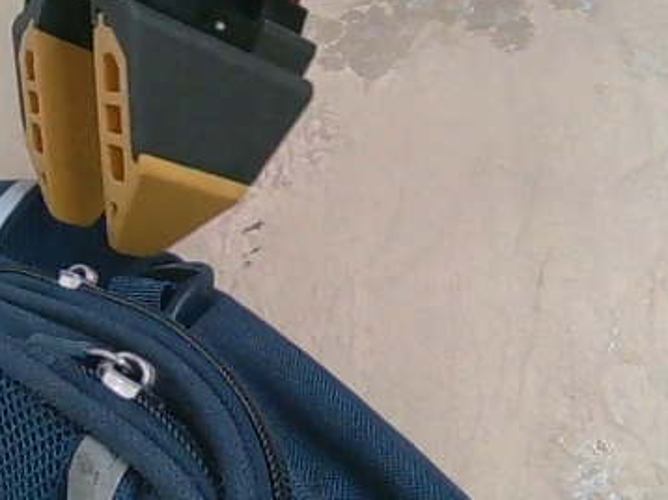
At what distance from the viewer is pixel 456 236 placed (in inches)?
14.17

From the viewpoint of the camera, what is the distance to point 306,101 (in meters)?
0.209

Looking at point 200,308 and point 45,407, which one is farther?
point 200,308

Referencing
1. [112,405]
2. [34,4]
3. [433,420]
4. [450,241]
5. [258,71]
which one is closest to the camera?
[112,405]

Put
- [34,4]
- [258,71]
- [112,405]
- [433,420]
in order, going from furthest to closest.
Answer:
[433,420] > [34,4] > [258,71] > [112,405]

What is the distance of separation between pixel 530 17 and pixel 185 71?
1.134 feet

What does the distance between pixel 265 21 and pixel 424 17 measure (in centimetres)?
31.1

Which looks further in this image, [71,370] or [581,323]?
[581,323]

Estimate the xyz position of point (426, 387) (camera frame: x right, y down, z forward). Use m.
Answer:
(0.037, 0.057, 0.305)

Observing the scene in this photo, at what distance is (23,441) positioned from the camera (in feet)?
0.363

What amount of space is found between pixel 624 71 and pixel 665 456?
23.3 centimetres

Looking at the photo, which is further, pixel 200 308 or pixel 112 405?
pixel 200 308

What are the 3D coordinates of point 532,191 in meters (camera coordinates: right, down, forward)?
(0.096, -0.028, 0.375)

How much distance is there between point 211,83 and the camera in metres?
0.187

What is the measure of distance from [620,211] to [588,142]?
50 millimetres

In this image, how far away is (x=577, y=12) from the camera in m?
0.474

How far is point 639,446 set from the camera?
0.281 m

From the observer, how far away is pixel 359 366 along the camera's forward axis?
315 mm

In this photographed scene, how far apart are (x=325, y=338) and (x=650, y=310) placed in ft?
0.443

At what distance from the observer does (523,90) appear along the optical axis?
430 mm

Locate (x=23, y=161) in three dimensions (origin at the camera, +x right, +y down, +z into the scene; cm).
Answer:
(-19.4, -5.6, 43.8)

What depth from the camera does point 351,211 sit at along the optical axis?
1.240 ft

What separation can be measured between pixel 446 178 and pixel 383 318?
9.4cm
